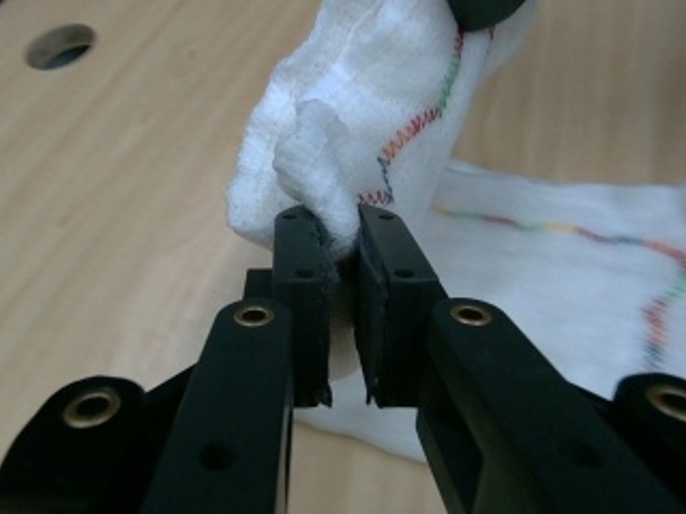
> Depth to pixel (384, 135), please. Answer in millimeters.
Around 111 millimeters
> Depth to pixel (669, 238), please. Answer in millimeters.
Around 206 millimeters
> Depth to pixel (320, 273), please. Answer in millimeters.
Around 80 millimeters
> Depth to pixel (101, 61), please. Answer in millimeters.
Around 290 millimeters
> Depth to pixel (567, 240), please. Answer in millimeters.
Around 207 millimeters
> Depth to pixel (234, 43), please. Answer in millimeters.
Around 290 millimeters
